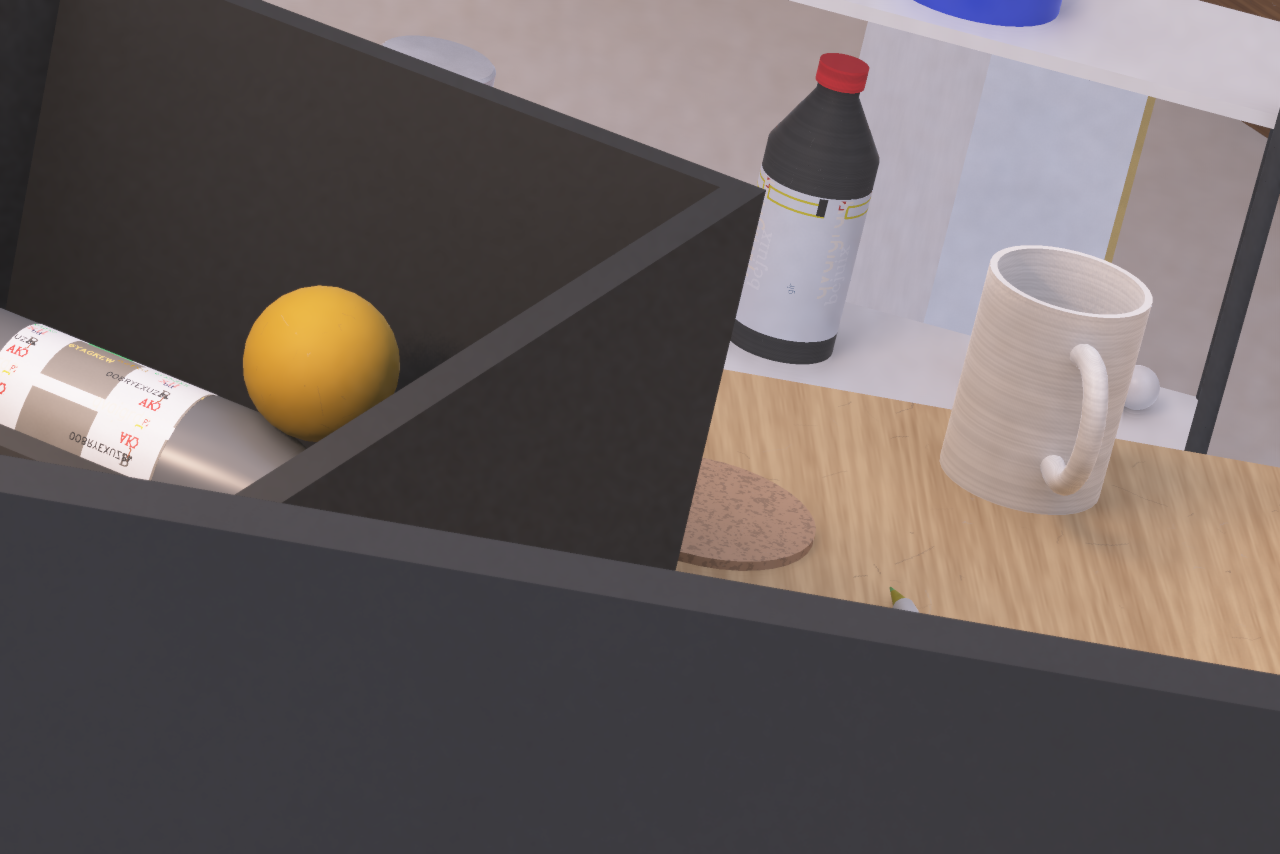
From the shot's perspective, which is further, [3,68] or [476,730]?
[3,68]

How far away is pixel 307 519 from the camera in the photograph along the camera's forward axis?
1.291 metres

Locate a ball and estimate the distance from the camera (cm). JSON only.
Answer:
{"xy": [319, 361], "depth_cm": 190.3}

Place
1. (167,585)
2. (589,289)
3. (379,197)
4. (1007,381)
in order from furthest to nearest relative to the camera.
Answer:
(1007,381) → (379,197) → (589,289) → (167,585)

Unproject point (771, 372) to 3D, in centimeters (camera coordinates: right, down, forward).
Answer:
(7.9, -3.3, 322.5)

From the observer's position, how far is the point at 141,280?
2.053 m

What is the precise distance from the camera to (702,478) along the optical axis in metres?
2.108

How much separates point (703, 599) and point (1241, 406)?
339.2 centimetres

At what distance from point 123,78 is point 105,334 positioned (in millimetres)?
104

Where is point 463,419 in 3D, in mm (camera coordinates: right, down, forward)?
(-57, -2, 1745)

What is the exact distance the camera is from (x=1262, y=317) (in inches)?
190.84

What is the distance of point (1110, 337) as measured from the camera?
2126mm

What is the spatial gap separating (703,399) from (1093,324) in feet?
0.730

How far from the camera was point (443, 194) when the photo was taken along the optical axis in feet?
6.513

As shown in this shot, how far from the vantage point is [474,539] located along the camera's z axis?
4.266ft

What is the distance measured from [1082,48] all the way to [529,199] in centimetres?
118.6

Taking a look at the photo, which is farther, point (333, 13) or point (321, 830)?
point (333, 13)

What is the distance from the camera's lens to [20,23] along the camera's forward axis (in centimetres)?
200.8
